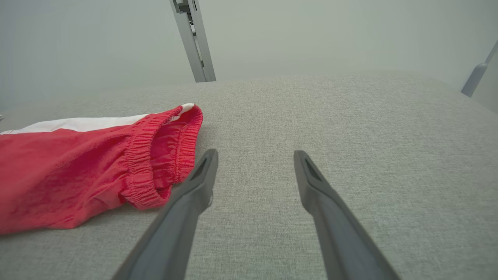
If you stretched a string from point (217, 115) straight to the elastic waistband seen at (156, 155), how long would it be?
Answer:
11.3 cm
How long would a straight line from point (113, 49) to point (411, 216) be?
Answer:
84.7 cm
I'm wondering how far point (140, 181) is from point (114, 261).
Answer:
6.4 cm
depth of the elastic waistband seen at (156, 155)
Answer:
17.9 cm
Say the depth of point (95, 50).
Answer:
64.1 cm
